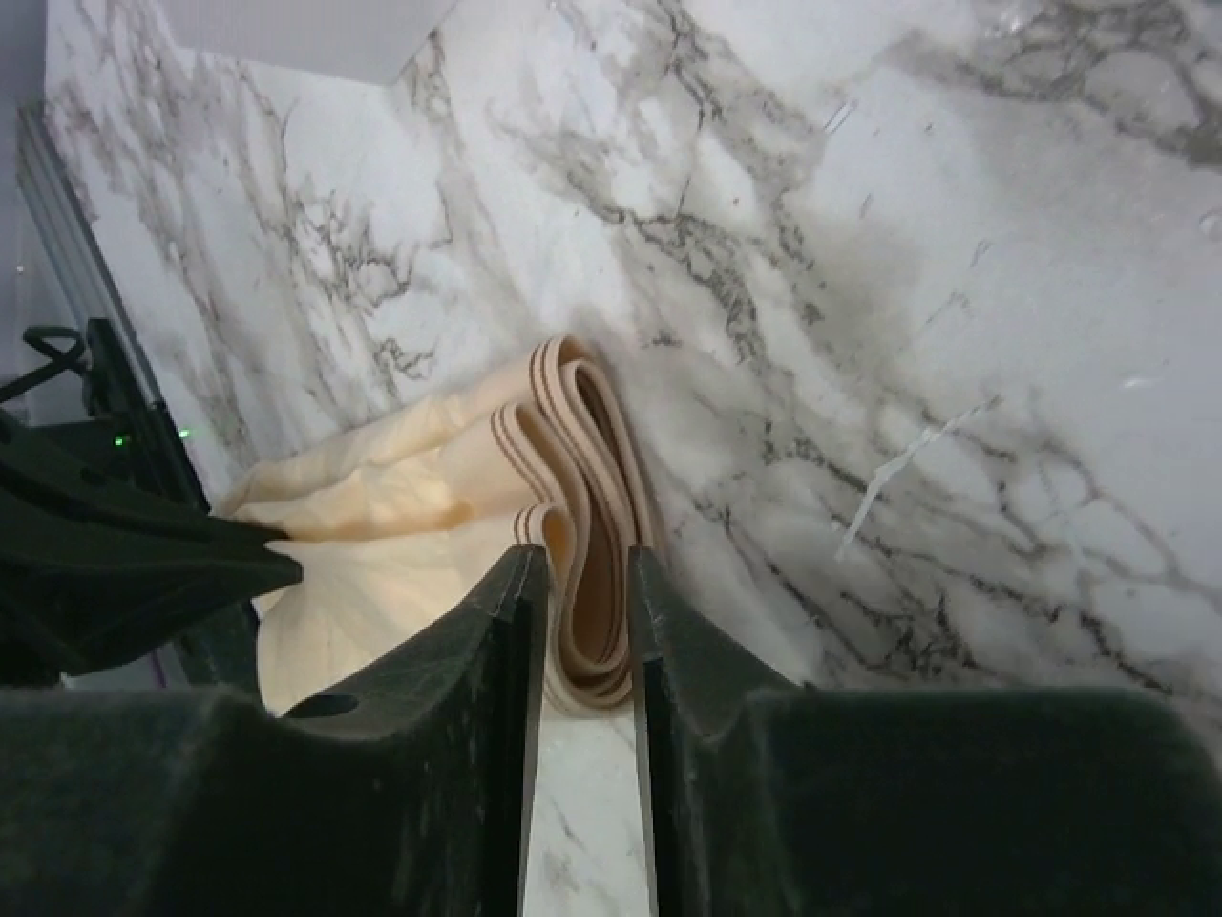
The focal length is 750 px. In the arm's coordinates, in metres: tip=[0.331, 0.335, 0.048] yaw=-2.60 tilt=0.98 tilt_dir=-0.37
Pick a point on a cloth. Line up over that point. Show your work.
Cloth: pixel (396, 514)
Going straight down, the gripper lands at: (686, 531)
Gap right in the picture ≈ -0.096 m
Gap up in the picture ≈ -0.006 m (measured in the arm's xy plane; from this camera angle, the point appears above the landing spot)
Picture right, in the arm's axes = (cos(yaw), sin(yaw)) = (cos(-2.60), sin(-2.60)) = (-0.857, -0.516)
Picture up, in the arm's axes = (-sin(yaw), cos(yaw)) = (0.516, -0.857)
Move = gap right × picture right + gap up × picture up = -0.096 × (-0.857, -0.516) + (-0.006) × (0.516, -0.857) = (0.079, 0.055) m
Goal = tip + move = (0.331, 0.335) + (0.079, 0.055) = (0.410, 0.390) m
Length of the move = √(0.079² + 0.055²) = 0.096 m
Lined up already (within 0.02 m)? 0.096 ≥ 0.02, so no
